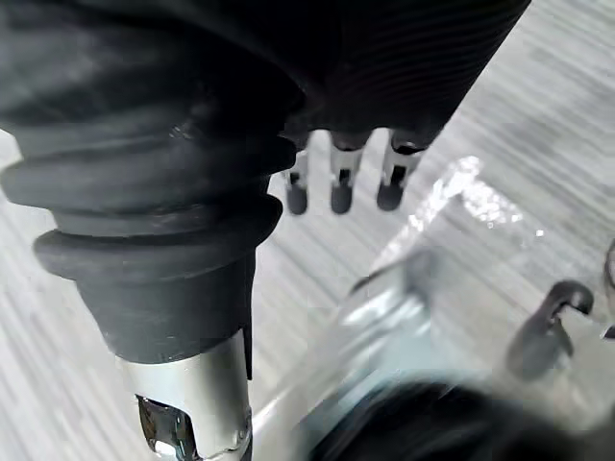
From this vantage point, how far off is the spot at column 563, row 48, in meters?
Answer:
0.508 m.
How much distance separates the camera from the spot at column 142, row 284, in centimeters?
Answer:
6.8 cm.
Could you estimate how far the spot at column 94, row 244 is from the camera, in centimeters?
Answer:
6.2 cm.
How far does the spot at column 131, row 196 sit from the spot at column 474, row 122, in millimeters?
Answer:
643 mm.
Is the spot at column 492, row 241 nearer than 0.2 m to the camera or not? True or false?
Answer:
False.
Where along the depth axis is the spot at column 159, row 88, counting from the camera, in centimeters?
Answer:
4.9 cm.
